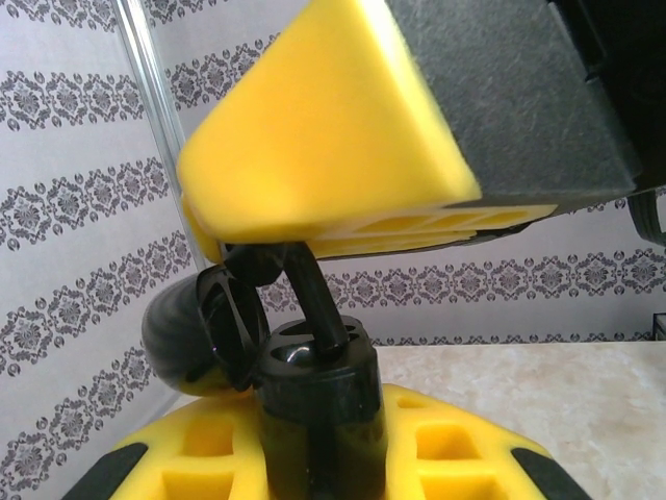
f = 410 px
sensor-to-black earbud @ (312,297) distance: 6.5 centimeters.
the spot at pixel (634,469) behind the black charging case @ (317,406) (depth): 32.7 centimeters.
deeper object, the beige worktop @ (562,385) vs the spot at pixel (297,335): The beige worktop @ (562,385).
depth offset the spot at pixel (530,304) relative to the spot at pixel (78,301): 9.2 centimeters.
